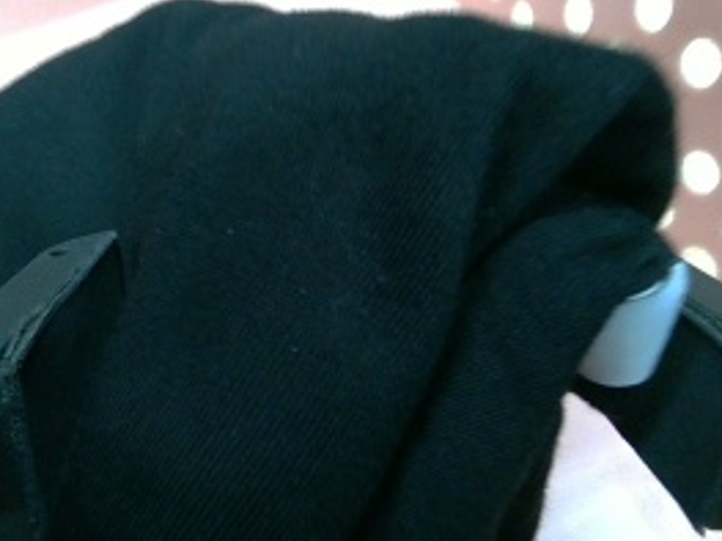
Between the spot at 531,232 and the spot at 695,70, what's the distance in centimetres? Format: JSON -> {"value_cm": 8.2}
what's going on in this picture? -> a dark, nearly black piece of fabric fills most of the view, with the gripper's dark fingers at the left and right edges. a small whitish piece shows by the right finger, and behind it all there's a pale surface and a brownish-pink area with white dots.
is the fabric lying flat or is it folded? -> folded and bunched up
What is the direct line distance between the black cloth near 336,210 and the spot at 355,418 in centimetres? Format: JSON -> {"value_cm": 2.0}
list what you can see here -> dark fabric, gripper fingers, small whitish piece, white-dotted surface, pale surface
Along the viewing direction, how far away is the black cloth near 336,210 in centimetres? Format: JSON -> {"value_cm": 5.9}
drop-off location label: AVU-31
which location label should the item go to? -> AVU-31
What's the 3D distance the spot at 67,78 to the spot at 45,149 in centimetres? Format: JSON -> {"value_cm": 1.7}
